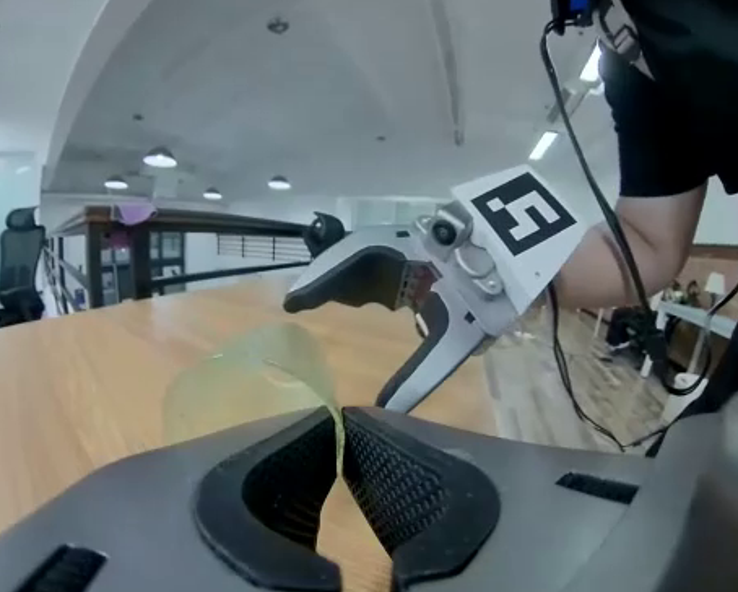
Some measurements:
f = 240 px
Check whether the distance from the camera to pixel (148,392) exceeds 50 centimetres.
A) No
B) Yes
A
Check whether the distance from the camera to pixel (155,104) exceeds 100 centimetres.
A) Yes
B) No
A
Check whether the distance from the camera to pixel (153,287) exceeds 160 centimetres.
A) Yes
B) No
B
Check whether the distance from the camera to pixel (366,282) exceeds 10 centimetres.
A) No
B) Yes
B
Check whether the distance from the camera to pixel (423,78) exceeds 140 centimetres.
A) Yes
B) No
A
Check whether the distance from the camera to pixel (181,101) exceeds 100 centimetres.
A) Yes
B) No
A
